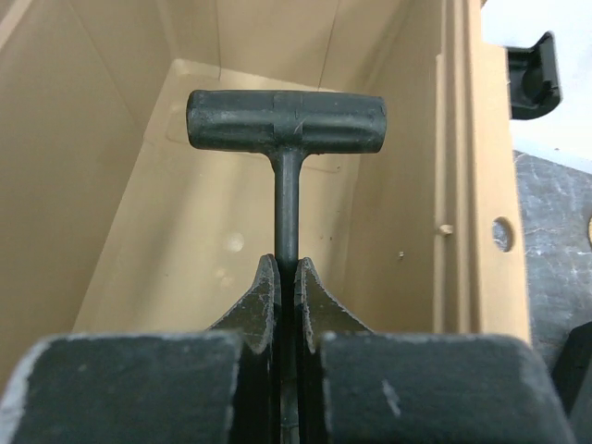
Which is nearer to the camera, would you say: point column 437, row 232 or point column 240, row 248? Point column 437, row 232 is nearer.
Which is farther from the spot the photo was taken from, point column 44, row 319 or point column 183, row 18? point column 183, row 18
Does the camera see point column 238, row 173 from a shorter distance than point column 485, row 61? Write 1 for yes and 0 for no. 0
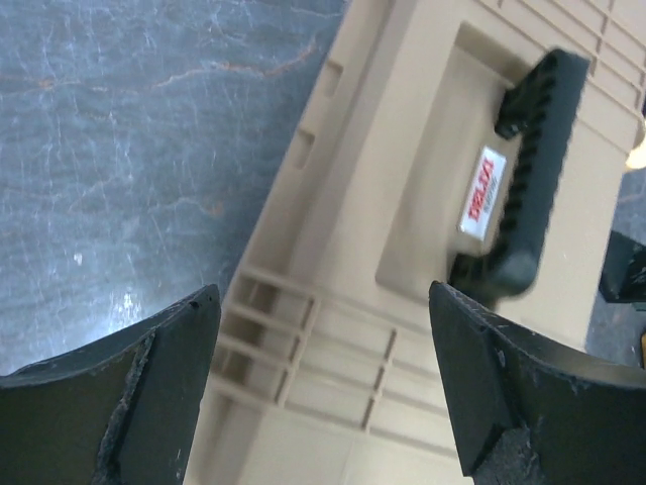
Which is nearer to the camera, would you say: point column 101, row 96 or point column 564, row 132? Point column 564, row 132 is nearer.
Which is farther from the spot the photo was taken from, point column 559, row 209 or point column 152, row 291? point column 152, row 291
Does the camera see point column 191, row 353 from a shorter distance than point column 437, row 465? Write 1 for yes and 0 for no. 1
